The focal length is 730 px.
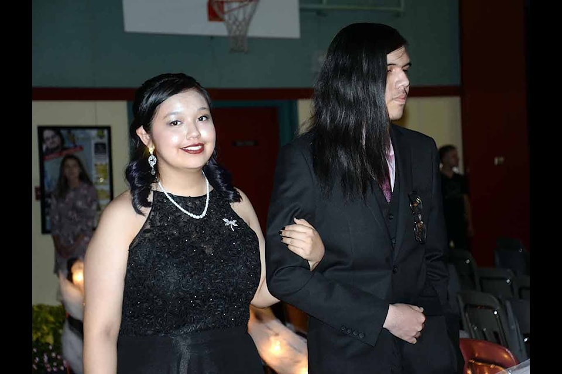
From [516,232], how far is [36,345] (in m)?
6.38

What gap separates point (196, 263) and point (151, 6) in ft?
18.5

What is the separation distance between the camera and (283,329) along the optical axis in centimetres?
351

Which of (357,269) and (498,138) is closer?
(357,269)

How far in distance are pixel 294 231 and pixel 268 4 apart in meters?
6.16

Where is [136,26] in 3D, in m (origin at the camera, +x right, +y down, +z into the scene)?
(-1.45, -1.61, 7.31)

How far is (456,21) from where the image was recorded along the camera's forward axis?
9367mm

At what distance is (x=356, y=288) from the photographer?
2.02 m

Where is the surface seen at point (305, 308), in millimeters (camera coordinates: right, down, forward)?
(67, 335, 2004)

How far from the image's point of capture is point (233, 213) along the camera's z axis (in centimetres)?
241

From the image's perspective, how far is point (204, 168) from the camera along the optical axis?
245 cm

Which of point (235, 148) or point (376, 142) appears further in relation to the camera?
point (235, 148)

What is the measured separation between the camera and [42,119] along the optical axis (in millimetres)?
7379

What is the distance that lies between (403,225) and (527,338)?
8.38 ft

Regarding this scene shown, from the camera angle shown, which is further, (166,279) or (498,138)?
(498,138)

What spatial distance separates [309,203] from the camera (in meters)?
2.08

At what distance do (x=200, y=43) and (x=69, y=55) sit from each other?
141 centimetres

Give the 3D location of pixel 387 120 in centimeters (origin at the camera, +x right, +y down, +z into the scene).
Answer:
(30, -19, 209)

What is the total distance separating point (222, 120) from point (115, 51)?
1445 millimetres

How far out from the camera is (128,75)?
7797 millimetres

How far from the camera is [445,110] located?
9258 millimetres
